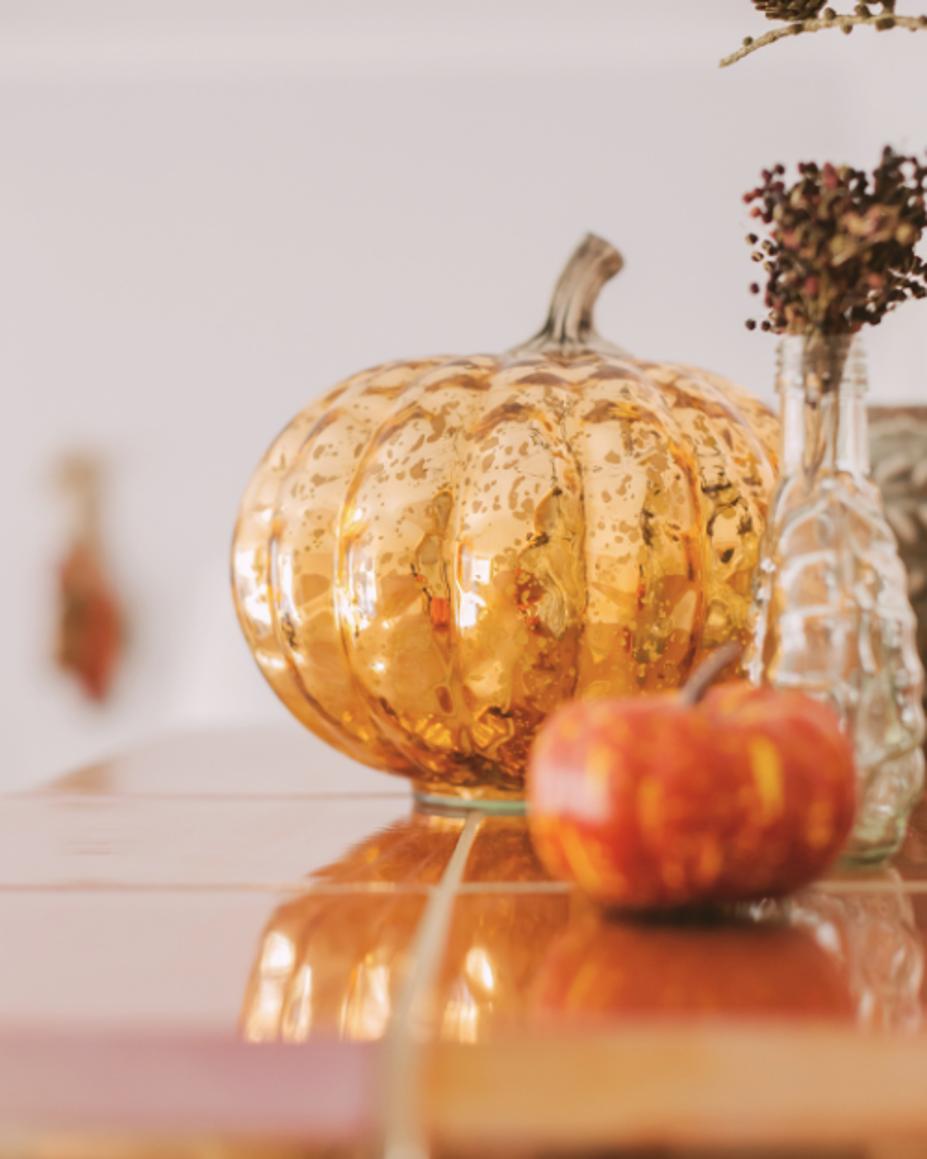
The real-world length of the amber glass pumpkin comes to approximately 18cm.
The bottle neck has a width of 2cm.
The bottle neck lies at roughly 48cm from the camera.
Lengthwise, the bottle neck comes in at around 4cm.
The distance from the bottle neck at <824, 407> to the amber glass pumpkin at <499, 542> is 11cm.
